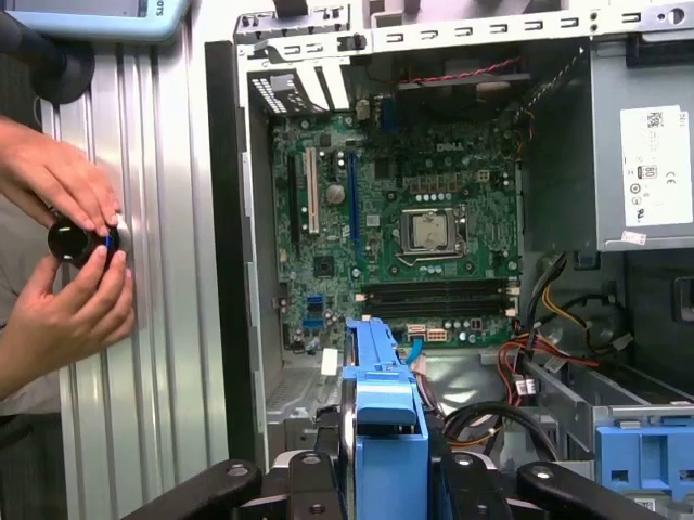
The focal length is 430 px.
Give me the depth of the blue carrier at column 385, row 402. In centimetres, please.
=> 12.5
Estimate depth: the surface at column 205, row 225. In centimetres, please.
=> 46.9
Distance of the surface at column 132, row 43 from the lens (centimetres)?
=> 46.8
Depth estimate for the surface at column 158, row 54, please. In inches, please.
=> 18.4
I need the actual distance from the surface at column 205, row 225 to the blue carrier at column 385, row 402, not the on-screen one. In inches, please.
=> 15.4
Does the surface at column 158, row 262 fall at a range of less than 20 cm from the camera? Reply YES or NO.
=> NO.
